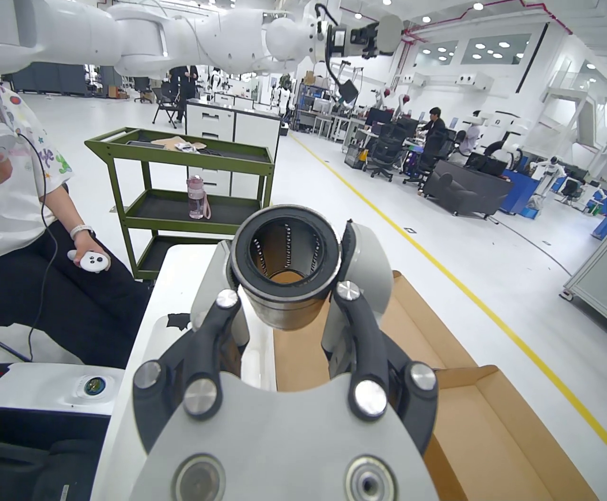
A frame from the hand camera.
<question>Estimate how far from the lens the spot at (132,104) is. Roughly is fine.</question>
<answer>187 inches</answer>
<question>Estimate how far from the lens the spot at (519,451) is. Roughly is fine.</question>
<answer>13 inches</answer>
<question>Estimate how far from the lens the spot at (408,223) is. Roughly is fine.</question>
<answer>101 inches</answer>
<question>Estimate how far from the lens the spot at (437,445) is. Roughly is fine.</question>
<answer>12 inches</answer>
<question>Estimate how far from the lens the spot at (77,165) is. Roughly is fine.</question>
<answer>89 inches</answer>
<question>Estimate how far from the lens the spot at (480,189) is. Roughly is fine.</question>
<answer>113 inches</answer>
